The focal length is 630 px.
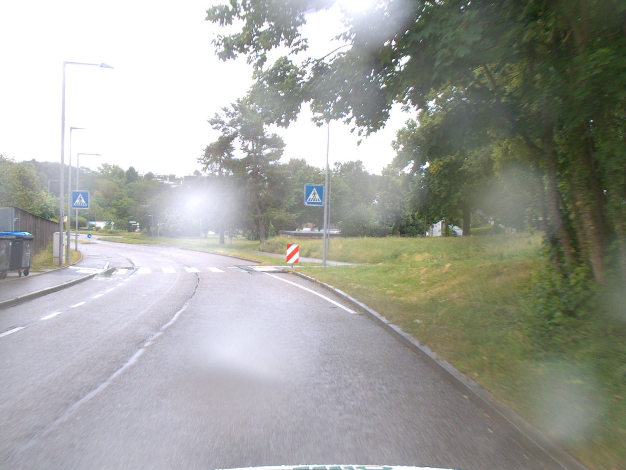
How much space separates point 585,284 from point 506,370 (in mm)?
2820

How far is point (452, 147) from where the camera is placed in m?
8.68

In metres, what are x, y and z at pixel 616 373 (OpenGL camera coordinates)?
(2.96, -1.28, -6.18)

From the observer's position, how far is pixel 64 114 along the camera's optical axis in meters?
26.2

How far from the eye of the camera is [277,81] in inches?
485

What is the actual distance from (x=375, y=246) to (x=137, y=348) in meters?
28.4

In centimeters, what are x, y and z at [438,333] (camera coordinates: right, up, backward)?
(173, -129, -875)

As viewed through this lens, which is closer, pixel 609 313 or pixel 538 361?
pixel 538 361

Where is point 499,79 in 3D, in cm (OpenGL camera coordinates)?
(278, 221, -943)

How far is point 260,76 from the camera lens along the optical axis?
1228cm

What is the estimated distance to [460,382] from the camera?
656 centimetres

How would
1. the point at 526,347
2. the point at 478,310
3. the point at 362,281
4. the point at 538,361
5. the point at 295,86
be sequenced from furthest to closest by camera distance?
1. the point at 362,281
2. the point at 295,86
3. the point at 478,310
4. the point at 526,347
5. the point at 538,361

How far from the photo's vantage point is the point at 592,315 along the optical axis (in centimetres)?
821

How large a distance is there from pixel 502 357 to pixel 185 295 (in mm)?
10126

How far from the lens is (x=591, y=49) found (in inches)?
284

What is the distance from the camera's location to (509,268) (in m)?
15.5

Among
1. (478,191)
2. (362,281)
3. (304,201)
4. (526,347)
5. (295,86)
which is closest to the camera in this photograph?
(526,347)

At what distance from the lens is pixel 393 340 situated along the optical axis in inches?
360

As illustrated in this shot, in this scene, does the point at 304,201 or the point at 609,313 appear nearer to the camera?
the point at 609,313

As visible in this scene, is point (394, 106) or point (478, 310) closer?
point (478, 310)

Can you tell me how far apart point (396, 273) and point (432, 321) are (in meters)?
11.3

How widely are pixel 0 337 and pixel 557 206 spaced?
871 centimetres

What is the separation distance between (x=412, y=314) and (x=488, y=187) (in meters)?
30.3
